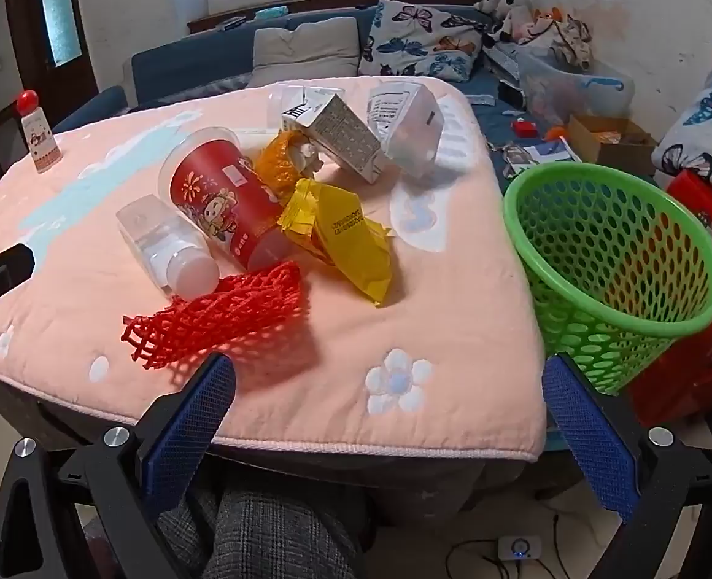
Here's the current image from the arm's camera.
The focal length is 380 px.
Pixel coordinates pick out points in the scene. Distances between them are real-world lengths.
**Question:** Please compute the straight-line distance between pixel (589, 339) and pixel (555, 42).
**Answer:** approximately 146.5 centimetres

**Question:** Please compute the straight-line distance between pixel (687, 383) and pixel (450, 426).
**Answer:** approximately 65.7 centimetres

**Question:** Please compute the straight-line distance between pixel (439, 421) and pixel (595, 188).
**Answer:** approximately 38.2 centimetres

